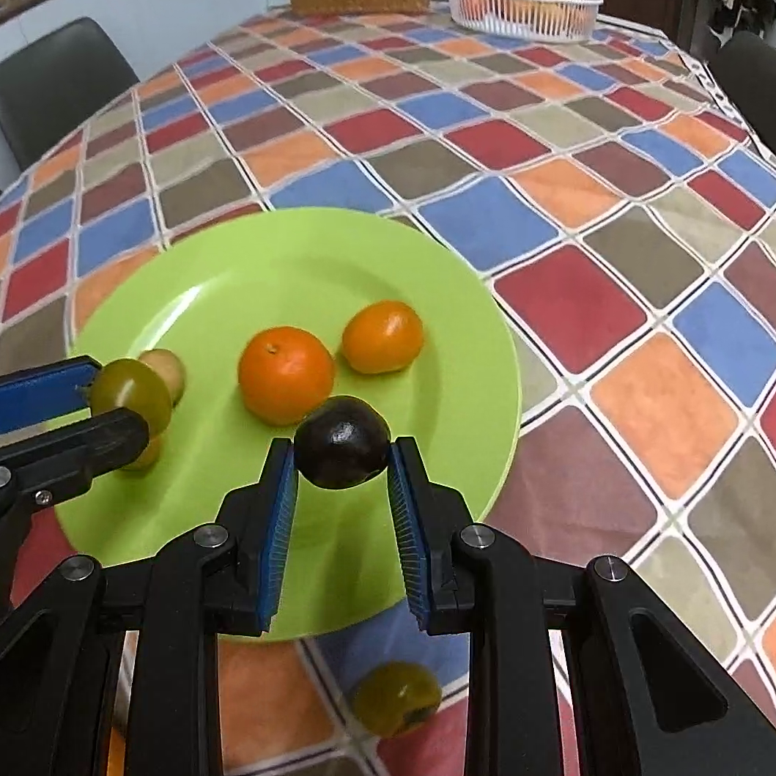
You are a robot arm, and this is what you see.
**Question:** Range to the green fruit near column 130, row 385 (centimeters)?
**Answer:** The camera is 12.8 cm from the green fruit near column 130, row 385.

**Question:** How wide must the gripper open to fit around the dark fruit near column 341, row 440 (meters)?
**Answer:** I'd say 0.026 m.

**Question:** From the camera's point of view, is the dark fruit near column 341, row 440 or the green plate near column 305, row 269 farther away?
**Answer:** Looks like the green plate.

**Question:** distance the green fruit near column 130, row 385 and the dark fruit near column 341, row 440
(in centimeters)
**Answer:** Best guess: 6.8 cm.

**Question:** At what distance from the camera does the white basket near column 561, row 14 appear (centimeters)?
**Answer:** 48.2 cm or so.

